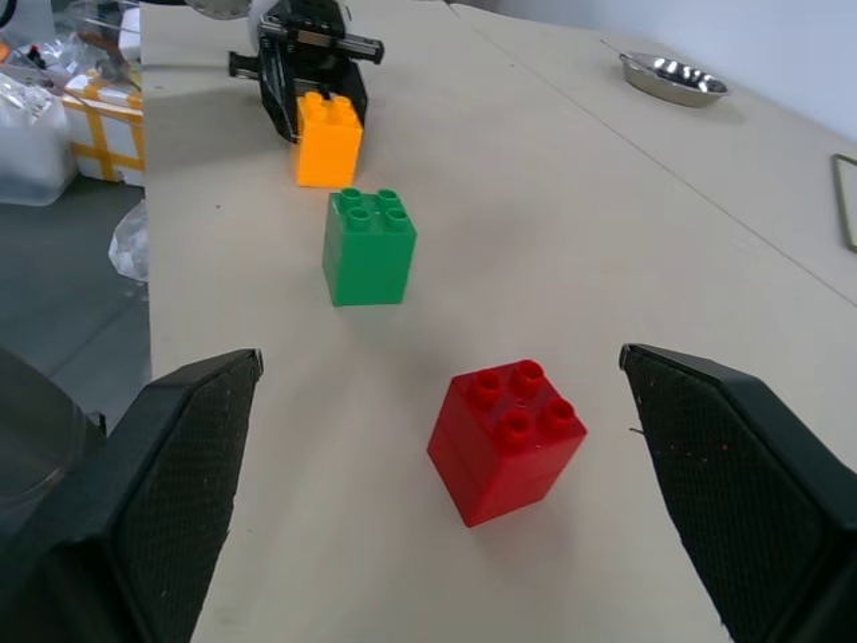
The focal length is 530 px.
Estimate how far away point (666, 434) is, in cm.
8.9
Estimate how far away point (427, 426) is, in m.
0.194
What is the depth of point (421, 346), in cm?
22.6
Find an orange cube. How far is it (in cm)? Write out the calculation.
Location: (326, 153)
Opposite edges: (323, 186), (331, 99)
Apparent span = √((331 − 323)² + (186 − 99)²) = 87 px
True span ≈ 4.8 cm
Distance = focal length × true span ÷ apparent span = 530 × 4.8 ÷ 87 = 29.2 cm
